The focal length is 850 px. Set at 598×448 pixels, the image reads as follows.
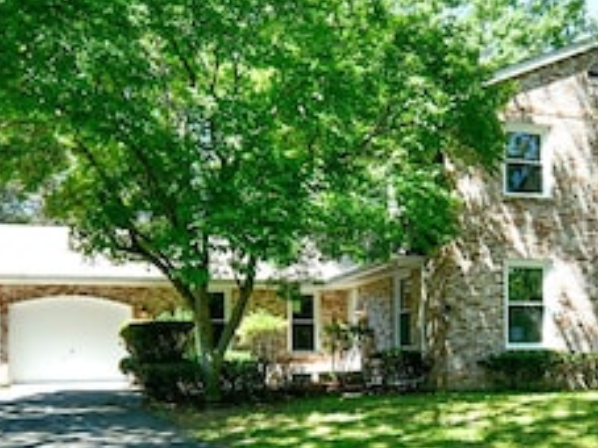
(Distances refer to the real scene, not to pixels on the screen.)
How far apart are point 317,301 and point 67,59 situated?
11.7 metres

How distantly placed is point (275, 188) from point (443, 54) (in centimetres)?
406

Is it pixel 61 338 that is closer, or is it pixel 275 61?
pixel 275 61

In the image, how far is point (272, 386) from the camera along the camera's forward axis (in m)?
17.2

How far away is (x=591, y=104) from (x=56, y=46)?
10.8 meters

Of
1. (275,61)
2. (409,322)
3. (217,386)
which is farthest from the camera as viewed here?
(409,322)

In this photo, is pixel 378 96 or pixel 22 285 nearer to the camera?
pixel 378 96

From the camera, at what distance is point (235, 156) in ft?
42.5

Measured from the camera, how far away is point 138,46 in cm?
1301

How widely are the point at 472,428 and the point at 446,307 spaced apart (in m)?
5.78

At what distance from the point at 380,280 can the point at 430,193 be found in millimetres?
6822

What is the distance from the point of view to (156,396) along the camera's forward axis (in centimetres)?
1568

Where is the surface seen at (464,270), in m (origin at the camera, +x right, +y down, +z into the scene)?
(3.33, 0.92, 16.70)

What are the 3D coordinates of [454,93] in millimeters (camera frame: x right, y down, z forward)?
(2678, -2220, 14412)

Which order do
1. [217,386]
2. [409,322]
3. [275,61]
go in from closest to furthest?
[275,61]
[217,386]
[409,322]

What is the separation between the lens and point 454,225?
1582 cm

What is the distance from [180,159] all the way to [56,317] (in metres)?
9.97

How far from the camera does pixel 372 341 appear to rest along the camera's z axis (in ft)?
65.1

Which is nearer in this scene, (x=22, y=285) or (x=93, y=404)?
(x=93, y=404)

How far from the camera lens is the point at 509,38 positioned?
32538 millimetres

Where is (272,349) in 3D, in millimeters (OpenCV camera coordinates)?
(-633, 3251, 22110)

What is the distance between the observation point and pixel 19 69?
1277cm

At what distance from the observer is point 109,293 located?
21819 mm
